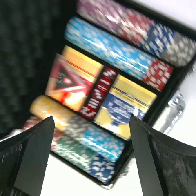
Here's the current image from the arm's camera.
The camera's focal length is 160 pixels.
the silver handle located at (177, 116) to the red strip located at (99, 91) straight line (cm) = 14
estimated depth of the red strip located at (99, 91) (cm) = 27
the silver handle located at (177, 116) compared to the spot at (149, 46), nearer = spot at (149, 46)
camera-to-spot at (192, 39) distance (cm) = 22
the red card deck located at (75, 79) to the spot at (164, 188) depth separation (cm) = 19
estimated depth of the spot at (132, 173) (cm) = 31
